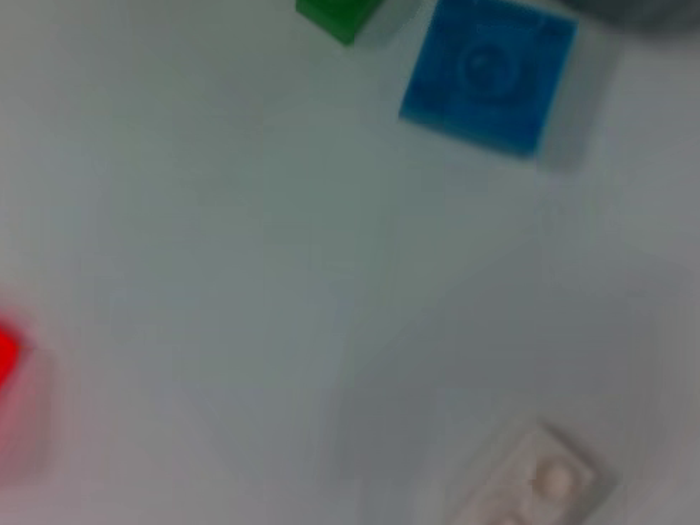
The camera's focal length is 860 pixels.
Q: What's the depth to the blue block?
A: 204 millimeters.
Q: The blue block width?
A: 32 millimeters.
